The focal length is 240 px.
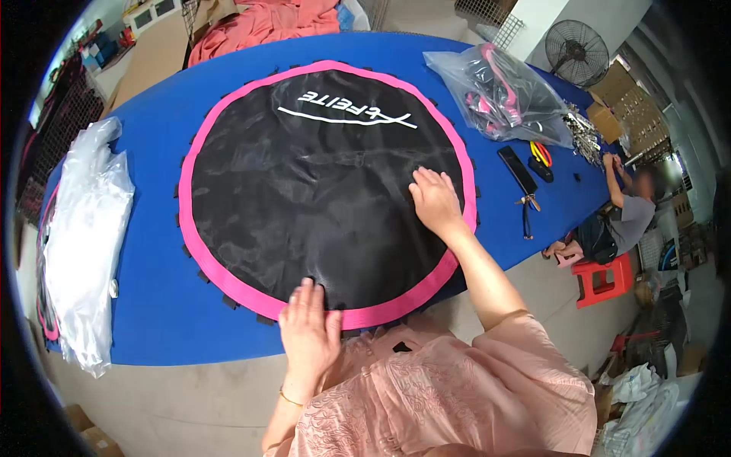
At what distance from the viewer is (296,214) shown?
0.44m

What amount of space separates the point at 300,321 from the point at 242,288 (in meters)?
0.13

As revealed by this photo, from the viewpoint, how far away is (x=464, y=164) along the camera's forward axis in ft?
1.84

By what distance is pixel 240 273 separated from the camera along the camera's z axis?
38.3 centimetres

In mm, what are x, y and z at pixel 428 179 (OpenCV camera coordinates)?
(112, -97, 468)

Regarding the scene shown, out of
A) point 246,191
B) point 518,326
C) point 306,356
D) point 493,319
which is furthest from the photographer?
point 246,191

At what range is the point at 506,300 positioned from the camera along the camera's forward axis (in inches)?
13.88

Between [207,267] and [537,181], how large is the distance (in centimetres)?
91.9

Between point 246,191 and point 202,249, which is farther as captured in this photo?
point 246,191

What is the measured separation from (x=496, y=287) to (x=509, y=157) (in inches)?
19.79

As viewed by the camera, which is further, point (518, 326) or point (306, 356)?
point (306, 356)

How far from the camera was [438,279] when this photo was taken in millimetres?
445

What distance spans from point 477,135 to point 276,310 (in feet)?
2.29

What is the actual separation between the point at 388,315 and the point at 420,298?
0.07 meters

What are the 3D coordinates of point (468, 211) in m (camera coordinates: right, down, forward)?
(0.213, -0.033, 0.498)

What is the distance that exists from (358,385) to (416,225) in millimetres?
334

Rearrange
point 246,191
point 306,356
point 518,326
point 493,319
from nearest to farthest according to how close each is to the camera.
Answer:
1. point 518,326
2. point 306,356
3. point 493,319
4. point 246,191

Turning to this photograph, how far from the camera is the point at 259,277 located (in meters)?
0.39

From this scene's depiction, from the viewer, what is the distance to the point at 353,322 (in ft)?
1.29

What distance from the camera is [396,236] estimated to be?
474 millimetres

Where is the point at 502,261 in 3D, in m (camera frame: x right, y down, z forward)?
(0.322, 0.086, 0.522)

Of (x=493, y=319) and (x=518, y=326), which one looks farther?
(x=493, y=319)

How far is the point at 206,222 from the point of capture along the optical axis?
40.3cm
